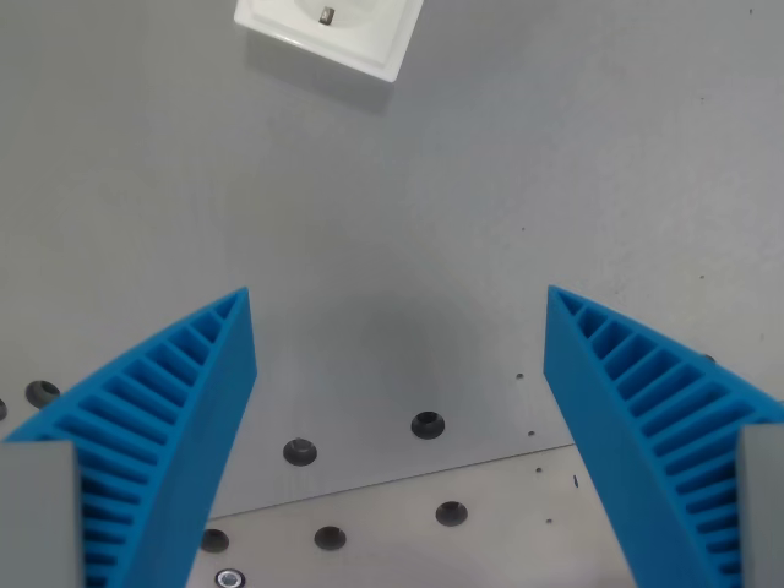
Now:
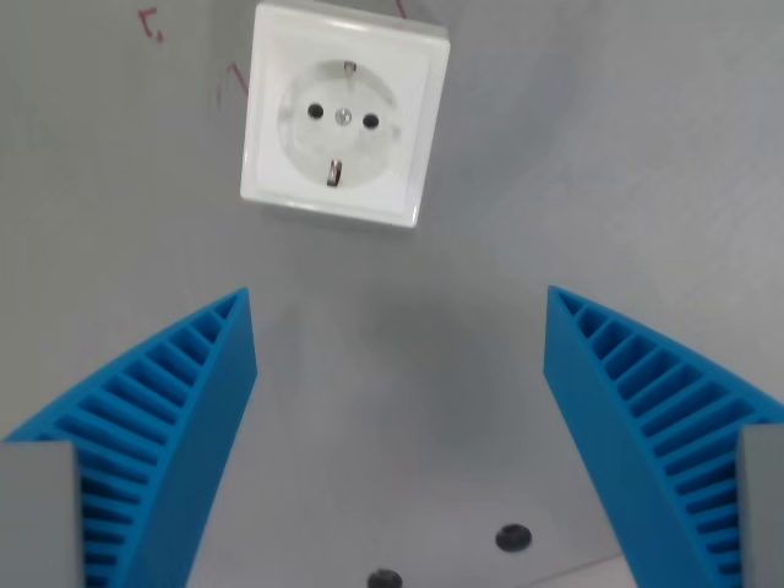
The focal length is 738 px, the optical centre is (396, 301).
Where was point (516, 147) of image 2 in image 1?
[496, 38]
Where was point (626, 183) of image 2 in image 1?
[589, 91]
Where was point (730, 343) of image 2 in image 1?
[657, 263]
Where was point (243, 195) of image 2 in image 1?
[237, 18]
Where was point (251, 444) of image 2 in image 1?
[199, 297]
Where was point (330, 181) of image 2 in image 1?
[322, 20]
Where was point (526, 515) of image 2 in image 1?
[448, 406]
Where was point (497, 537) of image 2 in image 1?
[419, 424]
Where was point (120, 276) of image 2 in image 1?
[96, 102]
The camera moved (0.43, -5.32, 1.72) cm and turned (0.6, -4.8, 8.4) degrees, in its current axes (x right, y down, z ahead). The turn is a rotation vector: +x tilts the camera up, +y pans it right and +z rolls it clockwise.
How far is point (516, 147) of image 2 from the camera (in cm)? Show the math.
In image 1: (496, 38)
Lens distortion: small
Corrected for the turn = (496, 38) rotated by (-0.6, 4.8, -8.4) degrees = (520, 27)
Parallax in y = 27 - 147 = -120 px
Pixels from centre = 27 - 301 = -274 px
Depth = (focal length × move down - pixels from centre × move ahead) / parallax = (738 × (-5.32) - (-274) × 1.72) / (-120) = (-3926.16 - (-471.28)) / (-120) = -3454.88 / (-120) = 28.8 cm
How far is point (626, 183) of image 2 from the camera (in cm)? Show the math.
In image 1: (589, 91)
Lens distortion: small
Corrected for the turn = (589, 91) rotated by (-0.6, 4.8, -8.4) degrees = (622, 63)
Parallax in y = 63 - 183 = -120 px
Pixels from centre = 63 - 301 = -238 px
Depth = (focal length × move down - pixels from centre × move ahead) / parallax = (738 × (-5.32) - (-238) × 1.72) / (-120) = (-3926.16 - (-409.36)) / (-120) = -3516.8 / (-120) = 29.3 cm
